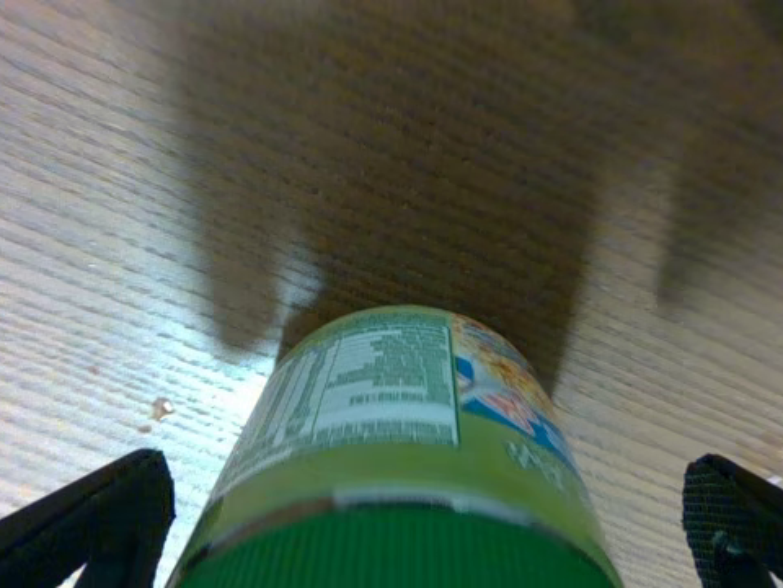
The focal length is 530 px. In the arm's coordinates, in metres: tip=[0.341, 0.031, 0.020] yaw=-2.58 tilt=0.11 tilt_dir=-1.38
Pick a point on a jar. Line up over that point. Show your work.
Jar: at (406, 441)
Where the gripper would land: (415, 387)
Gap right in the picture ~ -0.003 m
Gap up in the picture ~ 0.023 m (measured in the arm's xy plane; from this camera angle, the point appears below the landing spot)
Picture right, in the arm's axes = (cos(yaw), sin(yaw)) = (cos(-2.58), sin(-2.58)) = (-0.846, -0.533)
Picture up, in the arm's axes = (-sin(yaw), cos(yaw)) = (0.533, -0.846)
Move = gap right * picture right + gap up * picture up = -0.003 * (-0.846, -0.533) + 0.023 * (0.533, -0.846) = (0.015, -0.018) m
Goal = tip + move = (0.341, 0.031) + (0.015, -0.018) = (0.356, 0.013) m
Length of the move = sqrt(0.015**2 + (-0.018)**2) = 0.023 m
Lined up before moving (within 0.02 m)? 0.023 >= 0.02, so no
